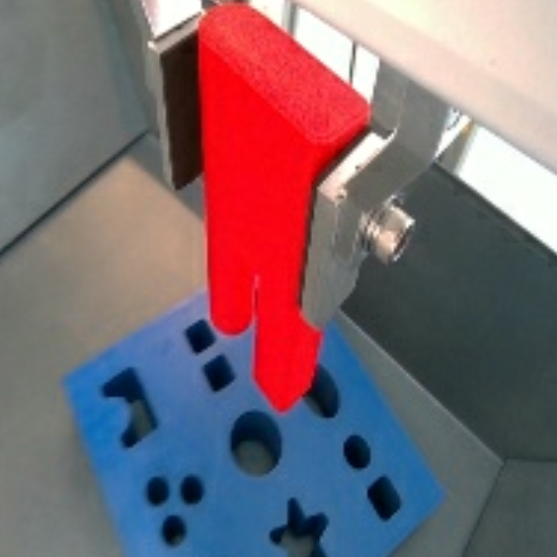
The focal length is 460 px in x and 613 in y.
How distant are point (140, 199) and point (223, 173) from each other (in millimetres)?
426

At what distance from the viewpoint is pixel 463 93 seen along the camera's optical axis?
0.245 ft

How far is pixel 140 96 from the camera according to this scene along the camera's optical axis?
1.894ft

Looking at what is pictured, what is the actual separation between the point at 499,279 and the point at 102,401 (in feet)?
1.097

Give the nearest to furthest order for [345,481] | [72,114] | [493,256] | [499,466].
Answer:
1. [345,481]
2. [493,256]
3. [499,466]
4. [72,114]

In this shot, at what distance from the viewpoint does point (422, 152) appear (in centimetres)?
9.6

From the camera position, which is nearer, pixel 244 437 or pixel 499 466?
pixel 244 437

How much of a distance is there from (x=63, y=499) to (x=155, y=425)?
9.5 cm

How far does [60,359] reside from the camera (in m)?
0.433

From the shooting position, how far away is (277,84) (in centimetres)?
11.4

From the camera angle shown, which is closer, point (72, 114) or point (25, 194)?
point (25, 194)

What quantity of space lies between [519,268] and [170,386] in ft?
0.949

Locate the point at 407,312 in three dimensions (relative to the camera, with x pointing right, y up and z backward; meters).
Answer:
(0.122, -0.025, -0.455)

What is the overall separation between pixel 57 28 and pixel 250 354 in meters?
0.374

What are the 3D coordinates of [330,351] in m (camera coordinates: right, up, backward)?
(0.045, -0.049, -0.419)

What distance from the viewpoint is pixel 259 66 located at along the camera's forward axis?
0.116m

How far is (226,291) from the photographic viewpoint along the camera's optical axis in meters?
0.176

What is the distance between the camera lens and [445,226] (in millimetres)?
404

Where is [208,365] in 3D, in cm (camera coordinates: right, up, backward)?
(-6.2, -5.8, -40.1)

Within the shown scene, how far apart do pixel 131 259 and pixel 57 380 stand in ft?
0.418

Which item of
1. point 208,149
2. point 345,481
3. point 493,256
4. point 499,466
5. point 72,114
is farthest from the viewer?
point 72,114

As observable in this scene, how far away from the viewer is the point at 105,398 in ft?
1.212

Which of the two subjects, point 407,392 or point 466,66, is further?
point 407,392
